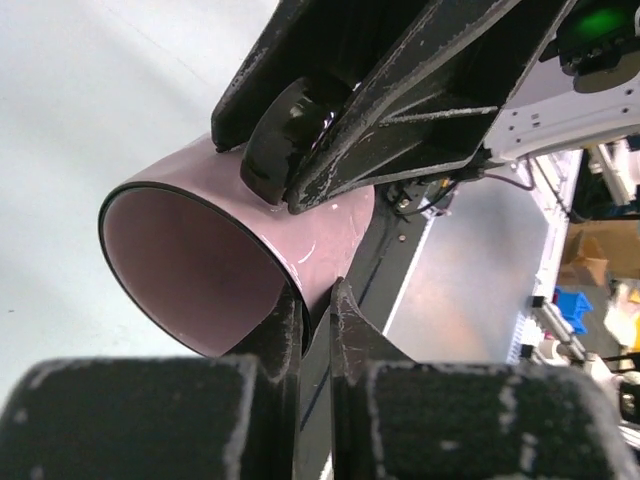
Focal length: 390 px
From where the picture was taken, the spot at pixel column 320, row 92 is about 0.108 m away.
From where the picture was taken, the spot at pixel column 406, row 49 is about 0.101 m away.
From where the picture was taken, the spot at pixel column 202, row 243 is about 0.174 m away.
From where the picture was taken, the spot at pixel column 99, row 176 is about 0.363 m away.
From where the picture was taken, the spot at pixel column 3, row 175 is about 0.320 m away.
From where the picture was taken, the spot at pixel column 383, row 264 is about 0.580 m away.
